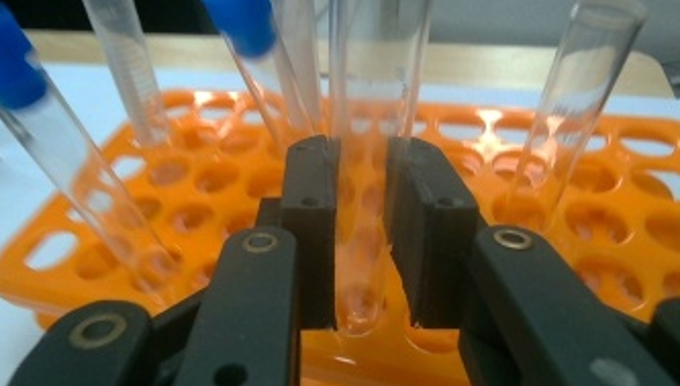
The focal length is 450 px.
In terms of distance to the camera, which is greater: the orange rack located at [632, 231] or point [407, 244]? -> the orange rack located at [632, 231]
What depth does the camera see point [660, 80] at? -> 31.5 cm
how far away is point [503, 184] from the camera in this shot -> 15.7 cm
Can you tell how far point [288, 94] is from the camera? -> 12.9 cm
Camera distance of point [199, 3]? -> 139.9 cm
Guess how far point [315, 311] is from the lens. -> 8.5 cm
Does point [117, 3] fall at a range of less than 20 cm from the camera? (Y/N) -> Y
